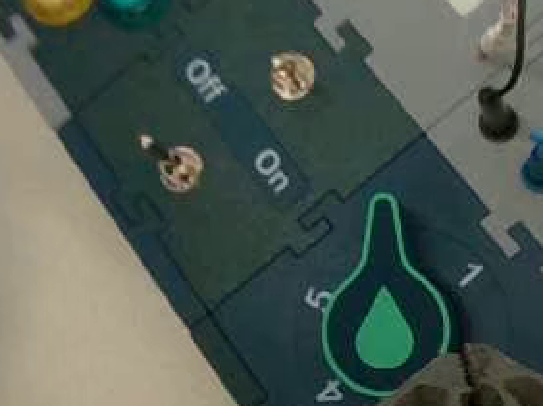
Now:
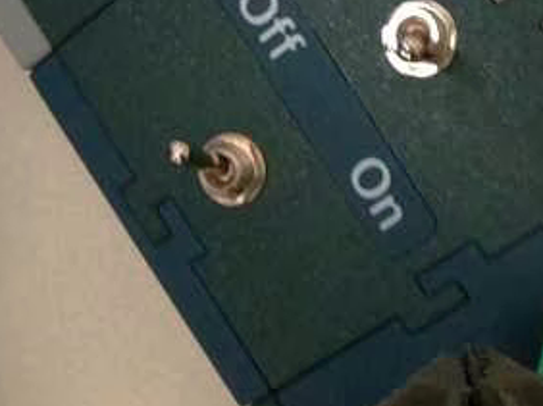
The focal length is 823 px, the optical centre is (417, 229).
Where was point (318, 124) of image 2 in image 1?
[235, 134]
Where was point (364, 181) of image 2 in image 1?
[264, 164]
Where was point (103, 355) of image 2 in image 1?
[95, 392]
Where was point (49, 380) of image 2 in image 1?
out of view
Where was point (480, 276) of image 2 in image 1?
[338, 211]
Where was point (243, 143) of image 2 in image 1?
[189, 150]
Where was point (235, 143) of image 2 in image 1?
[185, 150]
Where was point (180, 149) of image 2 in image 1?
[147, 139]
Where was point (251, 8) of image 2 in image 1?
[193, 74]
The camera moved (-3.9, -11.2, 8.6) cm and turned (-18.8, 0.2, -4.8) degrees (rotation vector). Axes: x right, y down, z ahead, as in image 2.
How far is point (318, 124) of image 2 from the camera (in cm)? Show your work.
Match in image 1: (235, 134)
Lens distortion: small
Without the rotation = (235, 134) rotated by (18.8, -0.2, 4.8) degrees = (235, -179)
Parallax in y = -179 − 124 = -303 px
Pixels from centre = -179 − 229 = -408 px
Depth = (focal length × move down − pixels from centre × move ahead) ÷ parallax = (823 × (-11.2) − (-408) × 8.6) ÷ (-303) = (-9217.6 − (-3508.8)) ÷ (-303) = -5708.8 ÷ (-303) = 18.8 cm
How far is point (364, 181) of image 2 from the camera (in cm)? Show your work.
Match in image 1: (264, 164)
Lens distortion: small
Without the rotation = (264, 164) rotated by (18.8, -0.2, 4.8) degrees = (266, -140)
Parallax in y = -140 − 181 = -321 px
Pixels from centre = -140 − 229 = -369 px
Depth = (focal length × move down − pixels from centre × move ahead) ÷ parallax = (823 × (-11.2) − (-369) × 8.6) ÷ (-321) = (-9217.6 − (-3173.4)) ÷ (-321) = -6044.2 ÷ (-321) = 18.8 cm
